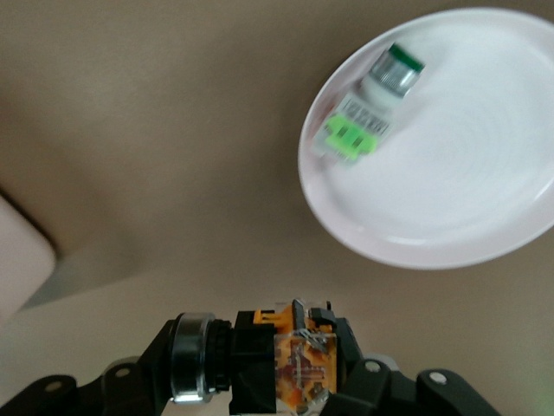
Distance from camera to the orange switch at (290,359): does it exceed 56 mm? Reply YES or NO.

YES

Range to the point at (277,261)?

I'd say 336 mm.

Depth estimate for the point at (474,66), please.

I'd estimate 201 mm.

So which is further, the point at (386,272) or the point at (254,376)?

The point at (386,272) is further.

